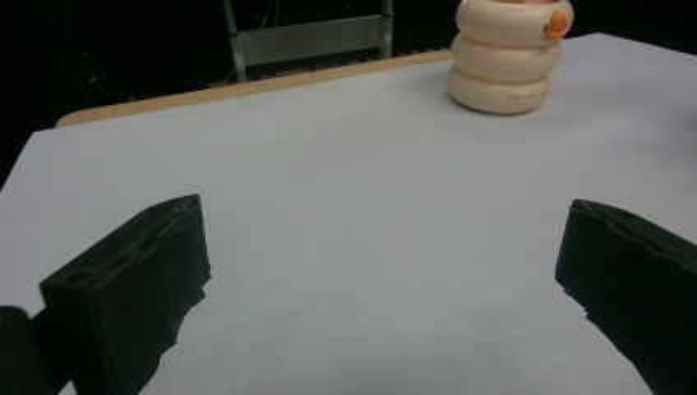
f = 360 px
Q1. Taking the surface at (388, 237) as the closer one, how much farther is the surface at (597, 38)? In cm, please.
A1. 34.1

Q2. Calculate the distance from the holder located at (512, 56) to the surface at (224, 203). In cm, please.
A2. 27.7

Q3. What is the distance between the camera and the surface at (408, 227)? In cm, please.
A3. 23.2

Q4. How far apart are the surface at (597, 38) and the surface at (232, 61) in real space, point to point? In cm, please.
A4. 150.5

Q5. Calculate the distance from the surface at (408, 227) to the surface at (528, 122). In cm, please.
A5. 20.0

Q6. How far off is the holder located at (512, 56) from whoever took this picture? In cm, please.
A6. 31.9

